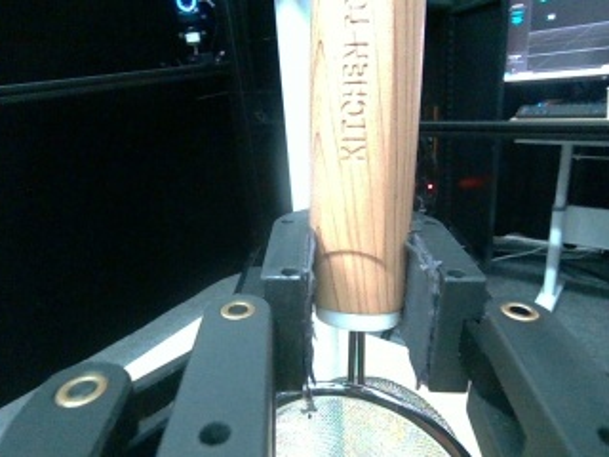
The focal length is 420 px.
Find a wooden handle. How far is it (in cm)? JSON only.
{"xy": [366, 31], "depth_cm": 8.2}
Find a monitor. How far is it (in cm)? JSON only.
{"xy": [575, 39], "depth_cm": 144.7}
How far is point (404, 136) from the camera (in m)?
0.088
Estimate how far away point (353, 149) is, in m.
0.087
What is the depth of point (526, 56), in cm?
153.8
